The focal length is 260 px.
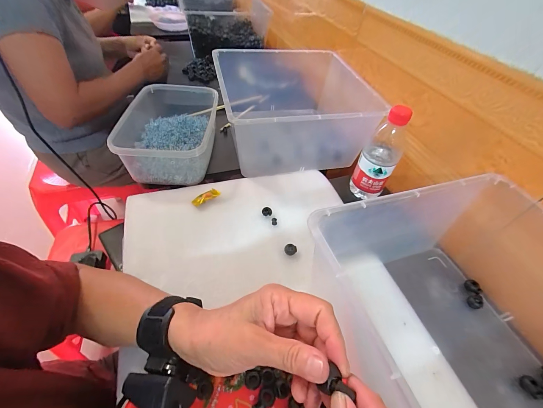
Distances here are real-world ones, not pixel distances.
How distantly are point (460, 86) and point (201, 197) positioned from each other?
0.443m

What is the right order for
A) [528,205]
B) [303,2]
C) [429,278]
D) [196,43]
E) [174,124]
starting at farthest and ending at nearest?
[196,43]
[303,2]
[174,124]
[429,278]
[528,205]

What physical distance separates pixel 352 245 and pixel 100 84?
0.681 m

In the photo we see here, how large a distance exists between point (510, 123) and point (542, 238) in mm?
154

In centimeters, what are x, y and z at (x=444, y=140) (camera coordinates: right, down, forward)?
(28.7, -10.5, 42.6)

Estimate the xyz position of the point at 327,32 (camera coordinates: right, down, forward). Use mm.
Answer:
(148, -449, 676)

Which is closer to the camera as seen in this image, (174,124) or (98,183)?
(174,124)

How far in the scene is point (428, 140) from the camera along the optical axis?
17.80 inches

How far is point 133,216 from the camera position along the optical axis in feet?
1.407

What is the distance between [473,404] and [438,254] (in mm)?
203

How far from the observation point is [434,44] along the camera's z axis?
40.6 cm

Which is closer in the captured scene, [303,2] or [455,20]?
[303,2]

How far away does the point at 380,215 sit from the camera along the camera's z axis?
309mm

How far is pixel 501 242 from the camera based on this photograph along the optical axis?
37.0 cm

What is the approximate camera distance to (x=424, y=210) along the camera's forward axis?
33.9cm

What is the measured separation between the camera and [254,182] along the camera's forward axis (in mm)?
500

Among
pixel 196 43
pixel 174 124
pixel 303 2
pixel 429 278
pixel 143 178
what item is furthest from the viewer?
pixel 196 43

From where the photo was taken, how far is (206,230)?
1.384 ft

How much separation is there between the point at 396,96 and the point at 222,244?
0.427 metres

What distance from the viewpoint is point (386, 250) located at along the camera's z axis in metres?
0.384

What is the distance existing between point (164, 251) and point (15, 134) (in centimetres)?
224.6

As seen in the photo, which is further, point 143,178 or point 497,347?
point 143,178

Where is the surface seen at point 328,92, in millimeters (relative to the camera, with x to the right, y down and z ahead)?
(142, -279, 644)
